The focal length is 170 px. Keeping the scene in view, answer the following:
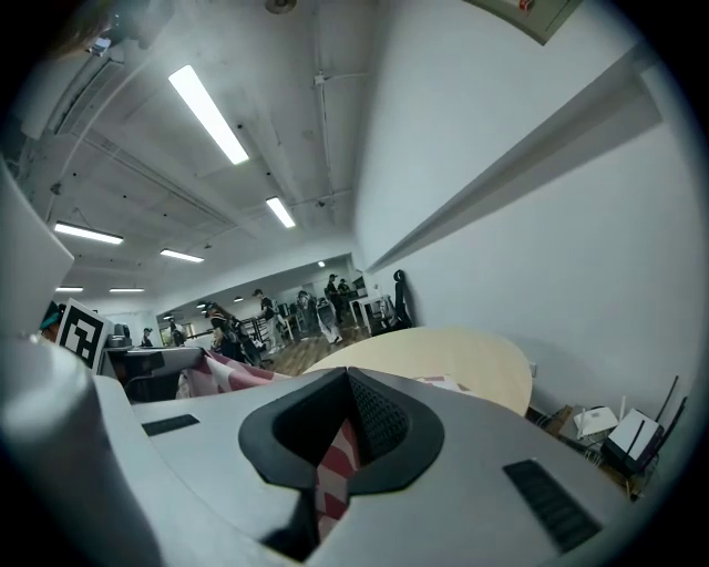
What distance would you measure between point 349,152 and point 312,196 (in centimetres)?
152.8

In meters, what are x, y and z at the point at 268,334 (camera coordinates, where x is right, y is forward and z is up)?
(-2.453, 4.380, -1.464)

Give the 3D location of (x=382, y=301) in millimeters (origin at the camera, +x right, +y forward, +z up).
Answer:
(406, 2374, -258)

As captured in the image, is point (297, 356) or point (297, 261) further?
point (297, 261)

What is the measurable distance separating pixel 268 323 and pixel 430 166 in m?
4.852

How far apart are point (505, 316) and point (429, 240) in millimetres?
940

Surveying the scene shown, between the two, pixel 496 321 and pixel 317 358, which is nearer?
pixel 496 321

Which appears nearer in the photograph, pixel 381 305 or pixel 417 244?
pixel 417 244

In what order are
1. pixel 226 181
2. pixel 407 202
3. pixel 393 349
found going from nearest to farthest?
pixel 393 349 → pixel 407 202 → pixel 226 181

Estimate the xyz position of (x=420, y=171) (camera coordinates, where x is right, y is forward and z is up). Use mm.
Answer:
(492, 1065, 843)

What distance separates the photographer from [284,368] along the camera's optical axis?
110.27 inches

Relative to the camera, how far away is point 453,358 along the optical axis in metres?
0.573

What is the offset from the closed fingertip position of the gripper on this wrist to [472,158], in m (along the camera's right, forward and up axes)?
(0.601, 0.516, 0.683)

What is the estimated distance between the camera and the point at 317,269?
5.365 meters

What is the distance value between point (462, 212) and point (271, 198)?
8.794 ft

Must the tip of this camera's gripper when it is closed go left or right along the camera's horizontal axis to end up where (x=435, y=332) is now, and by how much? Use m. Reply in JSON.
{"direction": "right", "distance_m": 0.466}

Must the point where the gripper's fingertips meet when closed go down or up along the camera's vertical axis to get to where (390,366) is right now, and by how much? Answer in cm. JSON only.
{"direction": "down", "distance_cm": 30.5}

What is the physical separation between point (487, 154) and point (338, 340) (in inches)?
147.85

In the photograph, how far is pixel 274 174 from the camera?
96.55 inches

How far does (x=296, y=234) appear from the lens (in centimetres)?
460.3

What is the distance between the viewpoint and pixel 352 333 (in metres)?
3.960

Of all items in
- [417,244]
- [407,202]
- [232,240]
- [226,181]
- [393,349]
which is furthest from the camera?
[232,240]

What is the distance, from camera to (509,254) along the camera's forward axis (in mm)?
733

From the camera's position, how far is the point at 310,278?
17.534 ft

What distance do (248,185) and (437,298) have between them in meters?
3.534

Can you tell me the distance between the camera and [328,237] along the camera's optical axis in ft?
15.566

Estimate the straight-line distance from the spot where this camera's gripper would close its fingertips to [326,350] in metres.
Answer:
3.464
